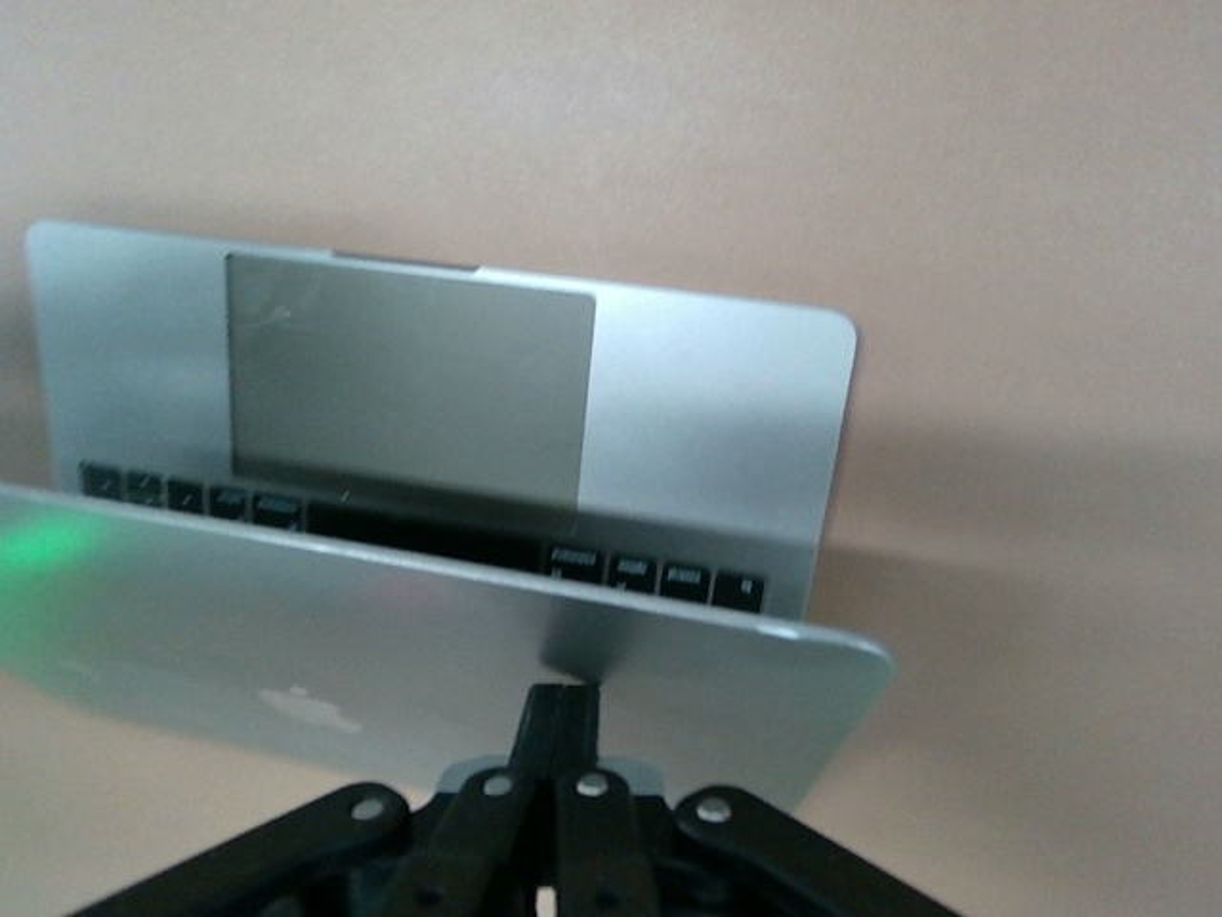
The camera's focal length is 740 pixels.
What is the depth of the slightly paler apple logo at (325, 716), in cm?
22.4
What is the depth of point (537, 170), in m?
0.243
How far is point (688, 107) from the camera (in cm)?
23.1
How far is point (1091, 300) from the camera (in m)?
0.225
